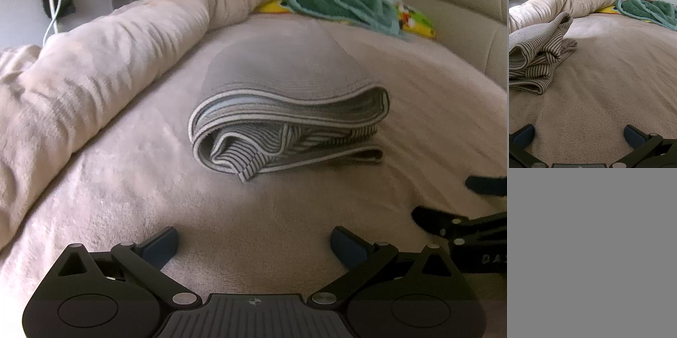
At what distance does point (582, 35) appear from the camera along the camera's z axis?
41.6cm

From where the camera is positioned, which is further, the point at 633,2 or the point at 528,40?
the point at 633,2

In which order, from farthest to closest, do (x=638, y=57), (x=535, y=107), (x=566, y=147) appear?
(x=638, y=57)
(x=535, y=107)
(x=566, y=147)

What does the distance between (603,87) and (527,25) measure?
0.405 metres

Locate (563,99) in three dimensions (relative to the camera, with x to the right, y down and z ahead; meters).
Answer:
(-0.038, 0.020, 0.175)

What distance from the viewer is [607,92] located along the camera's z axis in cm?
19.0

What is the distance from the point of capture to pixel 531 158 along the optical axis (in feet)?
0.185

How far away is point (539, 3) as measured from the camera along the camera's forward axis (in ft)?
1.671

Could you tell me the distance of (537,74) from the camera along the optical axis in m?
0.180

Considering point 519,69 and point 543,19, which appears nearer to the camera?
point 519,69

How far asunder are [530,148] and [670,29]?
868 mm

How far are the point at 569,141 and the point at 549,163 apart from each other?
0.102 ft

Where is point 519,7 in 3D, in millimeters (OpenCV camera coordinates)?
(-291, -325, 444)

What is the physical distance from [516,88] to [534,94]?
0.034m

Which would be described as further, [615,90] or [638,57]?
[638,57]

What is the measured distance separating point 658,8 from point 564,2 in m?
0.610

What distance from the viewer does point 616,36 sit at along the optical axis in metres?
0.421

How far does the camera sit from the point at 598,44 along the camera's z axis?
35.1 centimetres

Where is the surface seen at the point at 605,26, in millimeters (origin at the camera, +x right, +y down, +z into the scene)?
(56, -235, 529)

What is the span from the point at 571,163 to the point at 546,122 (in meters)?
0.057

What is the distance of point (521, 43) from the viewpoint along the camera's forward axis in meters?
0.152

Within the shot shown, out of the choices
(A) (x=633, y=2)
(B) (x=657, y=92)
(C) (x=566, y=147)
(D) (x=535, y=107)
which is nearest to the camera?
(C) (x=566, y=147)

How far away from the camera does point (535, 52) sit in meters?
0.165
